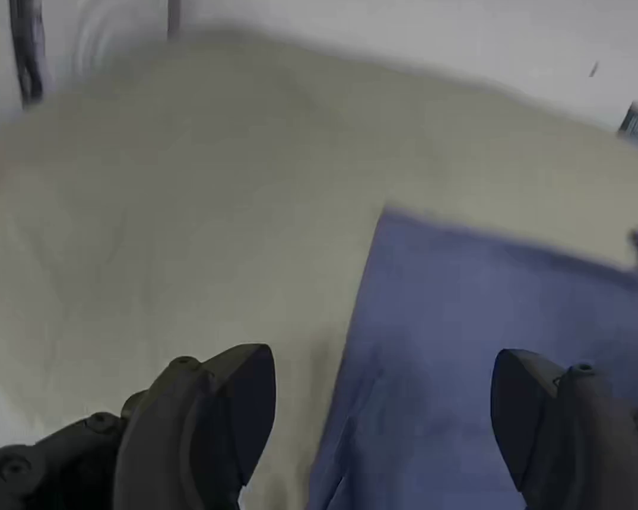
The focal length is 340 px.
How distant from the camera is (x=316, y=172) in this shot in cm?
49.0

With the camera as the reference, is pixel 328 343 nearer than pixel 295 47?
Yes

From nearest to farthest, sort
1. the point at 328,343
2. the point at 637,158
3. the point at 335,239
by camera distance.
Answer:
the point at 328,343, the point at 335,239, the point at 637,158

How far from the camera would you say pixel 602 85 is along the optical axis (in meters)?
0.787

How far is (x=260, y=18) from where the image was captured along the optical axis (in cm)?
98.7

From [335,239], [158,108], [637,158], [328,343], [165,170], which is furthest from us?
[637,158]

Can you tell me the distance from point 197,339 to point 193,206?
18.7 cm

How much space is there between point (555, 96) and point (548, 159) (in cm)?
45.5

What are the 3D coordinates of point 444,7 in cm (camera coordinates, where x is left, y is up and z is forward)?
(-36.7, 78.2, 81.2)

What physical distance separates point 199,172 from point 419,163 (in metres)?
0.361

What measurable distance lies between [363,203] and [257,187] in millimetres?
146

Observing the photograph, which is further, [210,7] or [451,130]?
[210,7]

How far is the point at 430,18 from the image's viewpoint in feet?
2.786

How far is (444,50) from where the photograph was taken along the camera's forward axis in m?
0.910

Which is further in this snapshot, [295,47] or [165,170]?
[295,47]

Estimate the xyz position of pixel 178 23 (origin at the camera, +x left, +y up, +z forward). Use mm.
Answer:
(604, 872, 1061)

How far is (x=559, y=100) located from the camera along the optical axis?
0.887 metres

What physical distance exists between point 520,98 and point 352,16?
0.654m

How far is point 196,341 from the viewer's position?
0.935ft

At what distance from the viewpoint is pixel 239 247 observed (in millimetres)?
370

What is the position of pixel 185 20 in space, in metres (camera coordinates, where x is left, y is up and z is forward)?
(0.571, 0.873, 1.048)

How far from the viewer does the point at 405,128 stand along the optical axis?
66.6cm

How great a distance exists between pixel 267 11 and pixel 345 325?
113.3 cm
